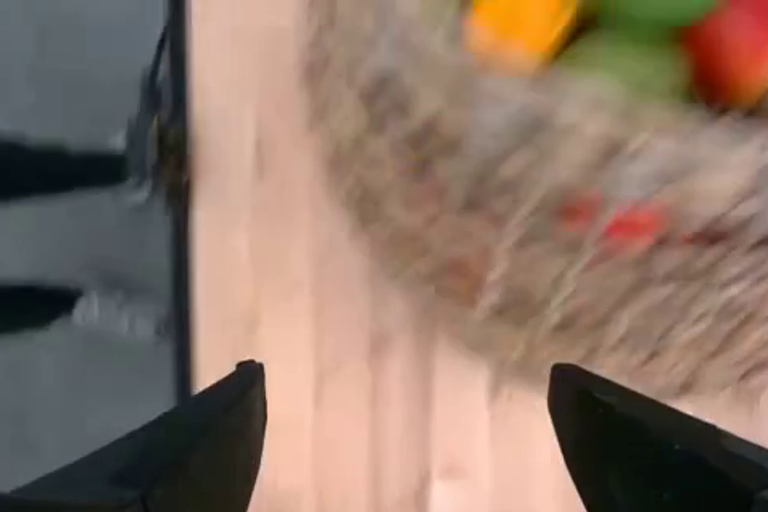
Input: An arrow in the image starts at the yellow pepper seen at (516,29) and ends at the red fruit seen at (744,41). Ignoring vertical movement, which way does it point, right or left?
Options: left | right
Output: right
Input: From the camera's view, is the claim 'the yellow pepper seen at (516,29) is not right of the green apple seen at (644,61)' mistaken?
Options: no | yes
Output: no
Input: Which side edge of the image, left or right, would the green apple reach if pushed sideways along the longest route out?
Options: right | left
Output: left
